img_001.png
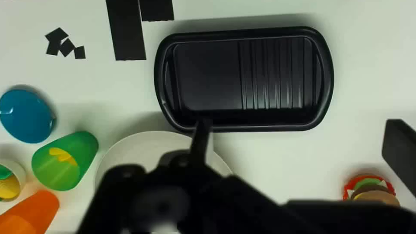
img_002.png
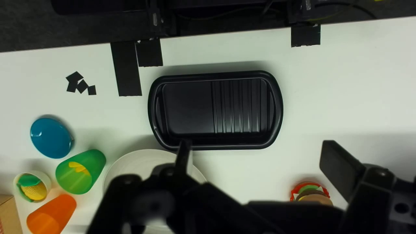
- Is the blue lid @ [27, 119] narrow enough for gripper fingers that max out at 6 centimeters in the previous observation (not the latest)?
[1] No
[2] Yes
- [1]
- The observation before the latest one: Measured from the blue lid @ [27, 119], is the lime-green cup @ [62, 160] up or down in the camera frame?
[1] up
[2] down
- [2]
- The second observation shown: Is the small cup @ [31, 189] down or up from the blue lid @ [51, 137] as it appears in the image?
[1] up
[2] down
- [2]
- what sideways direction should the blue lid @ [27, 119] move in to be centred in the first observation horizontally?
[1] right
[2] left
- [1]
